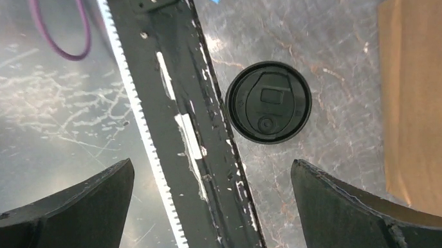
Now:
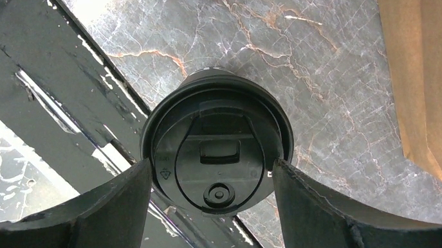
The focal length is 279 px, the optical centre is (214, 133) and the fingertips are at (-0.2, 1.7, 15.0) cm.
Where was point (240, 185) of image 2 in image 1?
[279, 119]
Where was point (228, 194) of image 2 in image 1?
[271, 124]
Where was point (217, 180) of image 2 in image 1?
[266, 113]
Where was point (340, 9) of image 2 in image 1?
[356, 75]
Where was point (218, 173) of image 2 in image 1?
[268, 109]
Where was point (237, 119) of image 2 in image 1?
[284, 80]
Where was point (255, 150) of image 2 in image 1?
[290, 99]
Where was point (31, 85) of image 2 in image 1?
[161, 62]
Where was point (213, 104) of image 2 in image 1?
[275, 70]
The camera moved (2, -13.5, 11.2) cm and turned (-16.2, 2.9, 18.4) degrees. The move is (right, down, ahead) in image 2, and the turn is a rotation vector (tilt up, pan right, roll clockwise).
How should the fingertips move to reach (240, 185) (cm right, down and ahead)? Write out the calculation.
Same point in image 1: (279, 119)
Lens distortion: small
Without the rotation = (279, 119) rotated by (16.2, -2.9, -18.4) degrees = (247, 19)
Parallax in y = 19 - 185 = -166 px
Pixels from centre = 19 - 133 = -114 px
Depth = (focal length * move down - pixels from centre * move ahead) / parallax = (279 * (-13.5) - (-114) * 11.2) / (-166) = (-3766.5 - (-1276.8)) / (-166) = -2489.7 / (-166) = 15.0 cm
Right of the camera = (x - centre x) * depth / focal length = (240 - 214) * 15.0 / 279 = 1.4 cm
Down from the camera = (y - centre y) * depth / focal length = (185 - 133) * 15.0 / 279 = 2.8 cm
From the fingertips = (right, down, depth) - fingertips = (1.4, 2.8, 15.0) - (-0.2, 1.7, 15.0) = (1.6, 1.1, 0.0) cm
Between the fingers? yes
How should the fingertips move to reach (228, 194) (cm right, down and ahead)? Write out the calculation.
Same point in image 1: (271, 124)
Lens distortion: small
Without the rotation = (271, 124) rotated by (16.2, -2.9, -18.4) degrees = (240, 27)
Parallax in y = 27 - 194 = -167 px
Pixels from centre = 27 - 133 = -106 px
Depth = (focal length * move down - pixels from centre * move ahead) / parallax = (279 * (-13.5) - (-106) * 11.2) / (-167) = (-3766.5 - (-1187.2)) / (-167) = -2579.3 / (-167) = 15.4 cm
Right of the camera = (x - centre x) * depth / focal length = (228 - 214) * 15.4 / 279 = 0.8 cm
Down from the camera = (y - centre y) * depth / focal length = (194 - 133) * 15.4 / 279 = 3.4 cm
From the fingertips = (right, down, depth) - fingertips = (0.8, 3.4, 15.4) - (-0.2, 1.7, 15.0) = (1.0, 1.7, 0.4) cm
Between the fingers? maybe
